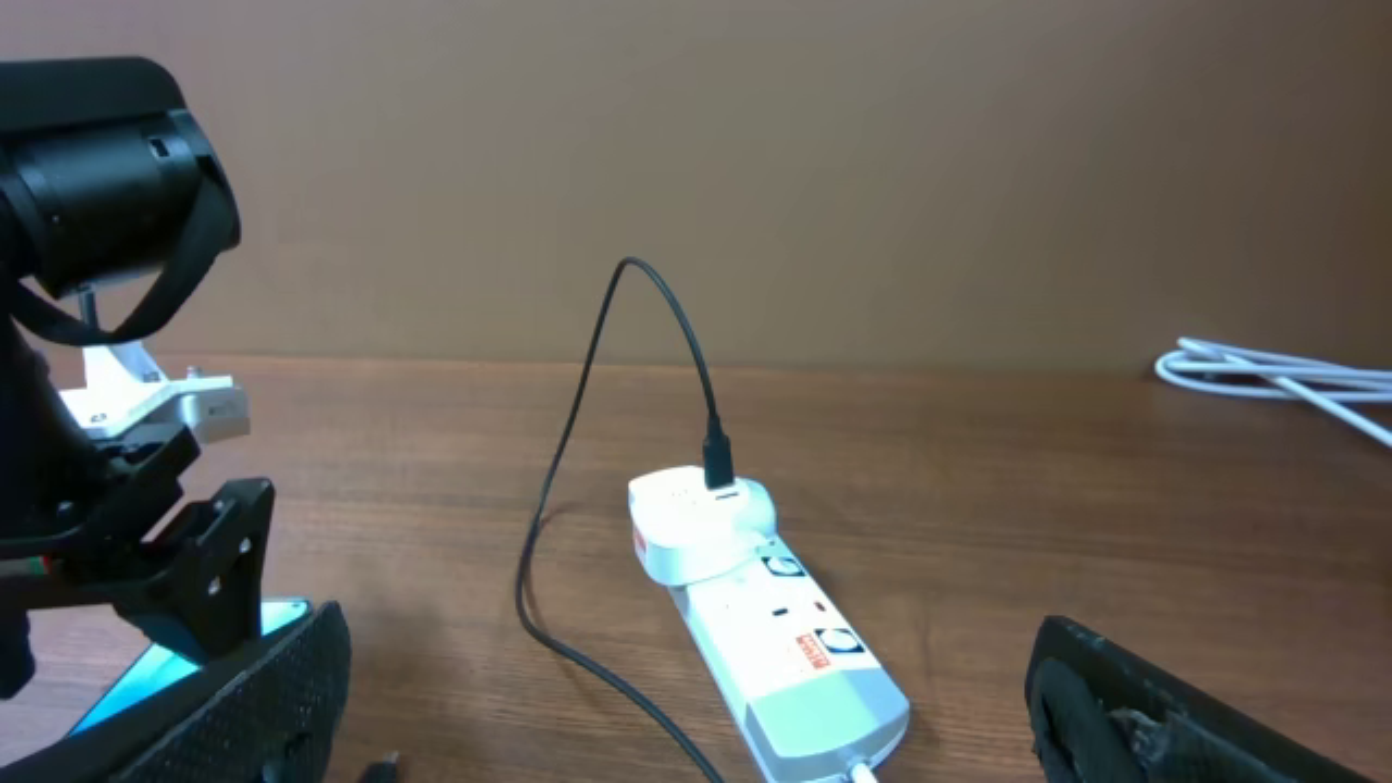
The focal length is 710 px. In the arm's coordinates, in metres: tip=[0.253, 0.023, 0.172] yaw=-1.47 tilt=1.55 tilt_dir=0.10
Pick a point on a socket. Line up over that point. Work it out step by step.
Socket: at (788, 649)
Going straight down, the gripper lands: below the image
Error right in the image ≈ 0.038 m
Error up in the image ≈ 0.155 m
Image right, in the arm's axes = (cos(yaw), sin(yaw)) = (cos(-1.47), sin(-1.47)) = (0.101, -0.995)
Image up, in the arm's axes = (-sin(yaw), cos(yaw)) = (0.995, 0.101)
Move = error right * image right + error up * image up = 0.038 * (0.101, -0.995) + 0.155 * (0.995, 0.101) = (0.158, -0.022) m
Goal = tip + move = (0.253, 0.023) + (0.158, -0.022) = (0.411, 0.001) m
Length of the move = sqrt(0.158^2 + (-0.022)^2) = 0.160 m
Lined up to begin with (within 0.02 m)? 0.160 >= 0.02, so no
